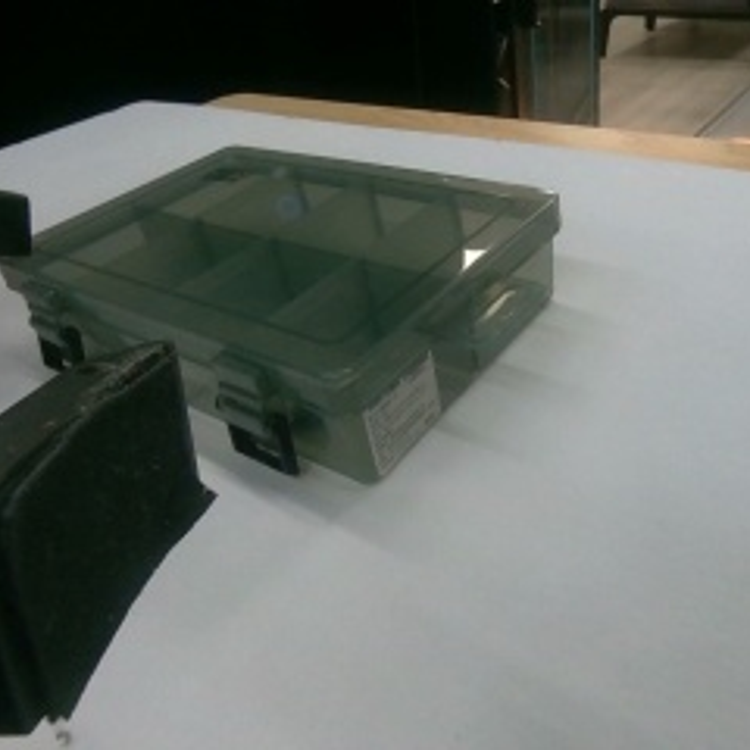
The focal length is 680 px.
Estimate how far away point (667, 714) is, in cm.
15.2
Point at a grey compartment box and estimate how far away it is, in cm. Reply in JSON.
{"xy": [335, 279], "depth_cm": 23.9}
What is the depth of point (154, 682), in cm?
17.1
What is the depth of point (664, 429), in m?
0.23
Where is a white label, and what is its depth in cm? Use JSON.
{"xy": [401, 414], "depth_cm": 21.9}
